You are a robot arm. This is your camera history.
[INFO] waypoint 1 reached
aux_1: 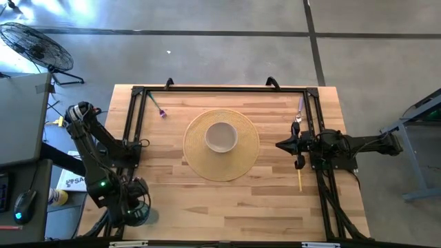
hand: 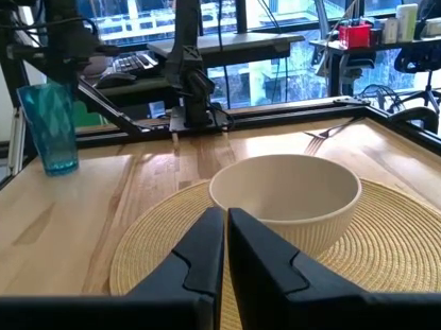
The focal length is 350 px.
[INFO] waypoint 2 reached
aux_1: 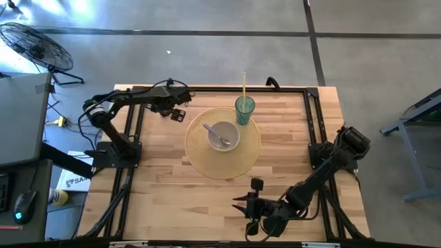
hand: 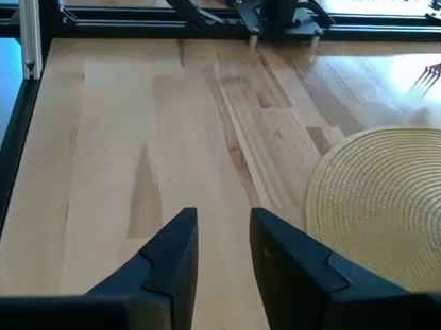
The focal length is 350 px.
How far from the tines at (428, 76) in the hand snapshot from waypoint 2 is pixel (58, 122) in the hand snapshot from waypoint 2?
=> Approximately 1.8 feet.
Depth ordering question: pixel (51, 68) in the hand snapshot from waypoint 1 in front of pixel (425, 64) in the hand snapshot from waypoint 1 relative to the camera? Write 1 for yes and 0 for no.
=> 1
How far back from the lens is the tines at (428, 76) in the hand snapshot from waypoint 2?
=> Around 1.8 feet.
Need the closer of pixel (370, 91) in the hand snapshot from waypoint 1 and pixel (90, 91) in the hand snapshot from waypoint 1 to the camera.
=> Pixel (90, 91) in the hand snapshot from waypoint 1 is in front.
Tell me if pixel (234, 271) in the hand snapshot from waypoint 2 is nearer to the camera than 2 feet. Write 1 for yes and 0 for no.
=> 1
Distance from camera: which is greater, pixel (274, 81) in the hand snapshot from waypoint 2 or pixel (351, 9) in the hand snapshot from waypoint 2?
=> Looks like pixel (351, 9) in the hand snapshot from waypoint 2.
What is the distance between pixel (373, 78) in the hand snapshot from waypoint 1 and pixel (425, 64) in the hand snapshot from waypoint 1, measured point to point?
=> 1.4 feet
